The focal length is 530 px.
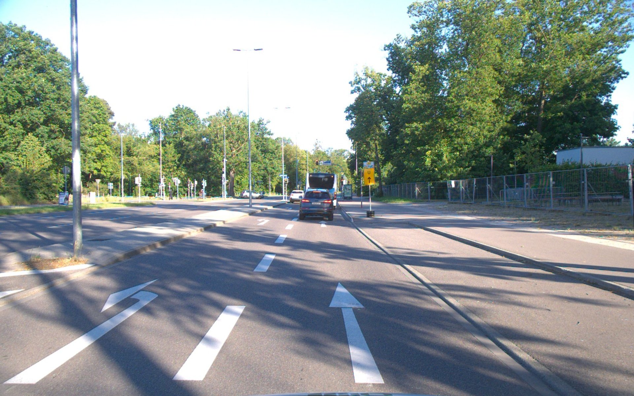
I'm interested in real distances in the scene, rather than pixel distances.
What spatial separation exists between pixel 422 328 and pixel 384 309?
1.02 meters

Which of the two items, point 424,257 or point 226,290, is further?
point 424,257

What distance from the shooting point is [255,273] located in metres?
10.3

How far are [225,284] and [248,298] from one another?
3.92 ft

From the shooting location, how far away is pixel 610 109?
57317 mm

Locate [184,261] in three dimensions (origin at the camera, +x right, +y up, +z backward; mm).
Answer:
(-3034, -1403, -11716)

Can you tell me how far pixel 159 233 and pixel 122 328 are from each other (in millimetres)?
11840

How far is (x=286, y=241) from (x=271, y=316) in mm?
10508

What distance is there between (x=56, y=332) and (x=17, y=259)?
6.36 meters

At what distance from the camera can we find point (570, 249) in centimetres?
1222

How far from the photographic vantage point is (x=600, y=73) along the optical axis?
60.3 metres

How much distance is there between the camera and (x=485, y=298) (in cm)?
783

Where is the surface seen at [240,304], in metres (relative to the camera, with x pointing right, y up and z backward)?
(-1.15, -1.47, -7.51)

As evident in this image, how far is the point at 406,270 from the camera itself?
10929 mm

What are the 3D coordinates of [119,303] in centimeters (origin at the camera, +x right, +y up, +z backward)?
(-278, -142, -733)

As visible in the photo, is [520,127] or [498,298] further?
[520,127]

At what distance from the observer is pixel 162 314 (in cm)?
671

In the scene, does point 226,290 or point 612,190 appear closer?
point 226,290

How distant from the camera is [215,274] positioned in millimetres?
9936

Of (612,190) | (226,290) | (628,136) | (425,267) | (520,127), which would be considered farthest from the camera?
(520,127)

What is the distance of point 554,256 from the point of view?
36.5ft

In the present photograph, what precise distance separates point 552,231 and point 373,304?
11.1 meters

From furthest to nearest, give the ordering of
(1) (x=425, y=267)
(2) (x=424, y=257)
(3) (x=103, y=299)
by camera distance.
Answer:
(2) (x=424, y=257)
(1) (x=425, y=267)
(3) (x=103, y=299)
